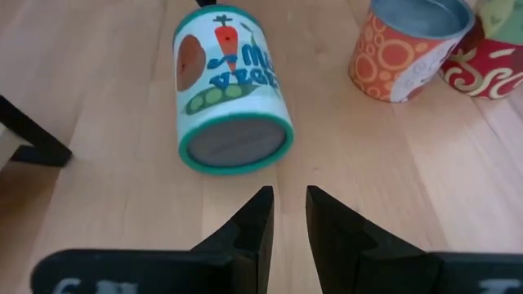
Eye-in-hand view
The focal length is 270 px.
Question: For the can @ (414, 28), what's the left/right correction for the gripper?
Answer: 0.085 m to the right

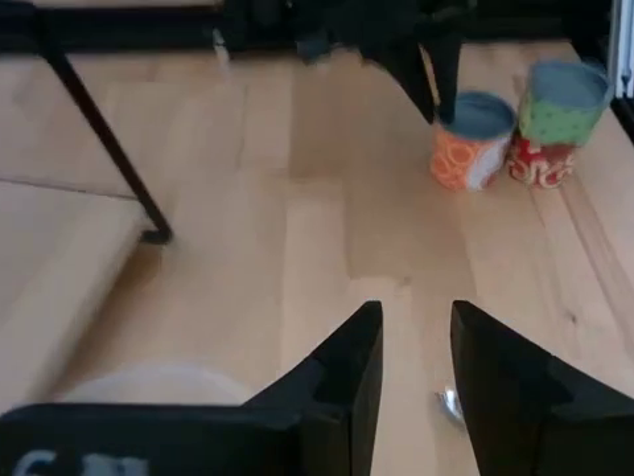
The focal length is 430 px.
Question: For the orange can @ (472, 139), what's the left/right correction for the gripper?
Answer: 0.063 m to the right

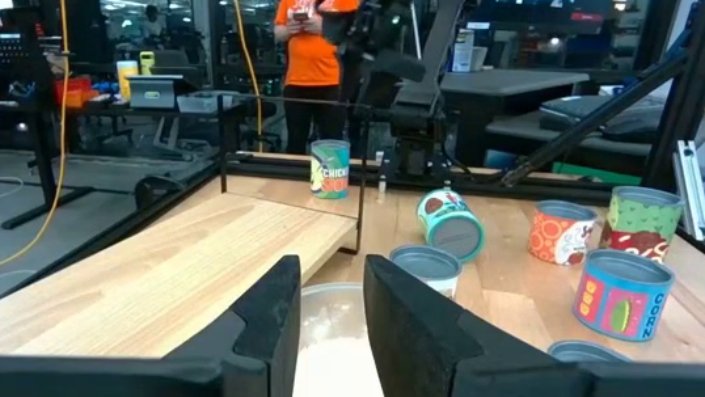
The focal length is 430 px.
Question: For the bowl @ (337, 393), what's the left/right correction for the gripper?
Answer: 0.022 m to the right

